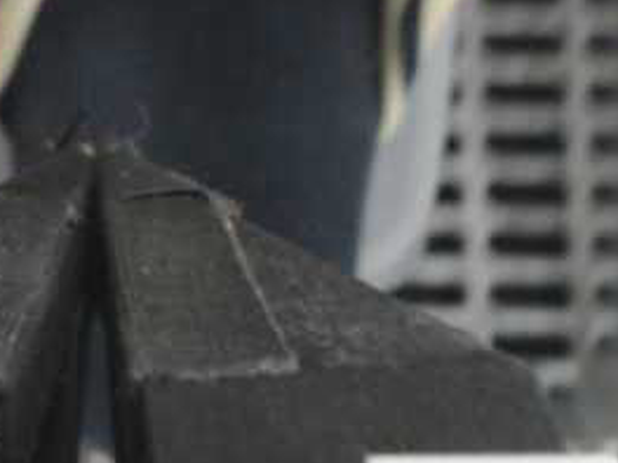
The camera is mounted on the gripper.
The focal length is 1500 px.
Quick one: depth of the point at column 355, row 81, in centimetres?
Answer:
31.5 centimetres
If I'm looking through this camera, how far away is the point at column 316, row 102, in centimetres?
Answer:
31.3 centimetres
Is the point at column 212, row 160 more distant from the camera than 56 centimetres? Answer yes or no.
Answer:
no
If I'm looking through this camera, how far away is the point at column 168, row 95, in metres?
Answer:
0.305 metres
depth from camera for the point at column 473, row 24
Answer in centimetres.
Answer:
41.0 centimetres
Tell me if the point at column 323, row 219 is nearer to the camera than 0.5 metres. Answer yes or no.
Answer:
yes
